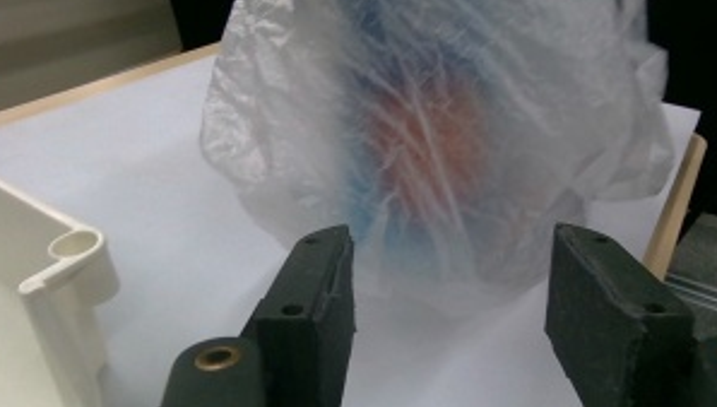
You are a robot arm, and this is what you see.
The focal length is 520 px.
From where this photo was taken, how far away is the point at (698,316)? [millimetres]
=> 1150 millimetres
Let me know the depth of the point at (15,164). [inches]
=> 16.3 inches
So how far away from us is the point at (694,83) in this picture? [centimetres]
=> 118.0 centimetres
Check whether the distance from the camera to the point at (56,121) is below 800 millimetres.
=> yep
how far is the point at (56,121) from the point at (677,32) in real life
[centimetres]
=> 123.1 centimetres
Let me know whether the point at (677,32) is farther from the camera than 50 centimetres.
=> yep
